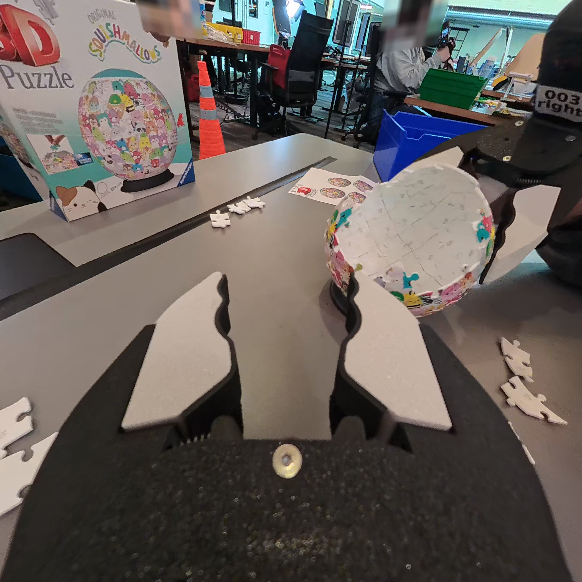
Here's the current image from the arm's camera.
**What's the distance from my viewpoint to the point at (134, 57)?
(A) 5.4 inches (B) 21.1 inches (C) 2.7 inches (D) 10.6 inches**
(D) 10.6 inches

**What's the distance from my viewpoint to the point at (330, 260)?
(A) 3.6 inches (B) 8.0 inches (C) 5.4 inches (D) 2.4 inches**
(B) 8.0 inches

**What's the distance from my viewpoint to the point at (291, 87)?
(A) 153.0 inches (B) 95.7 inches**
(B) 95.7 inches

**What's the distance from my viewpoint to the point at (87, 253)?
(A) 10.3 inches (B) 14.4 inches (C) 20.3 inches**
(A) 10.3 inches

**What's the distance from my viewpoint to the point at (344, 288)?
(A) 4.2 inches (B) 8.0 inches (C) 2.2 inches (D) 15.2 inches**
(B) 8.0 inches

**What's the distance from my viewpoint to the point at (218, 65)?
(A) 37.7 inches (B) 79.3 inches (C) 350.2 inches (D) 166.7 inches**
(D) 166.7 inches

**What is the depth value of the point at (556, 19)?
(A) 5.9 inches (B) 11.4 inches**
(A) 5.9 inches

